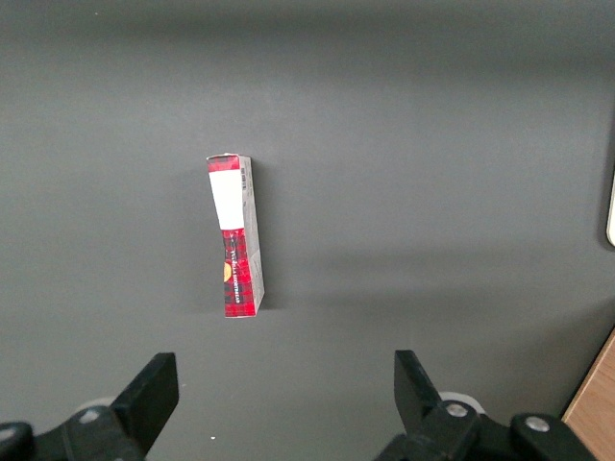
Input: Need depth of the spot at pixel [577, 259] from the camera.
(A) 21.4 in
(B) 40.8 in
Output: A
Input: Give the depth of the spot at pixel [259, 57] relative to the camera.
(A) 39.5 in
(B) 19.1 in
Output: B
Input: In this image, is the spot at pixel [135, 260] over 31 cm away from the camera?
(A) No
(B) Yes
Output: B
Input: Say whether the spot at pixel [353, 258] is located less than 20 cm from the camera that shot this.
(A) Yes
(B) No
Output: B
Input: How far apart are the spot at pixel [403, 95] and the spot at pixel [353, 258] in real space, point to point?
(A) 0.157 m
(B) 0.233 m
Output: B
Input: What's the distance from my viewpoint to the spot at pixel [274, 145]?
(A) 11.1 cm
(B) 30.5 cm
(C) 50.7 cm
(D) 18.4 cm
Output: C
